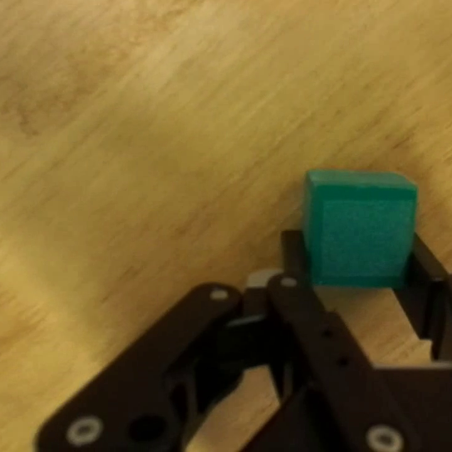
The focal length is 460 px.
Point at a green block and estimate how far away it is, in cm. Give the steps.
Pixel: (363, 235)
Edges: (303, 226), (414, 232)
Apparent span = √((414 − 303)² + (232 − 226)²) = 111 px
Physical span ≈ 3.5 cm
Depth = focal length × physical span / apparent span = 460 × 3.5 / 111 = 14.5 cm
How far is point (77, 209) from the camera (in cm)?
16.2
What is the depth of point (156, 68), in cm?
15.1
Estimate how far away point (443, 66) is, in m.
0.159
